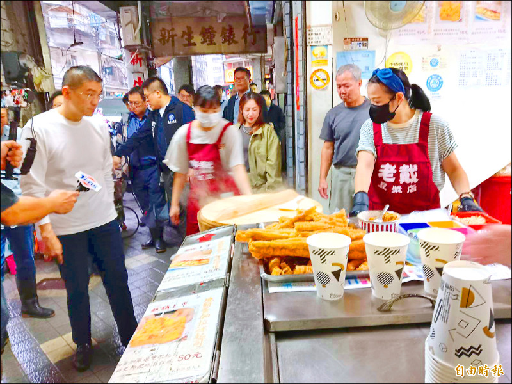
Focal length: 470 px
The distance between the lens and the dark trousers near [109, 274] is 2.92 metres.
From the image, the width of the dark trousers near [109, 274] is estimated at 0.36 metres.
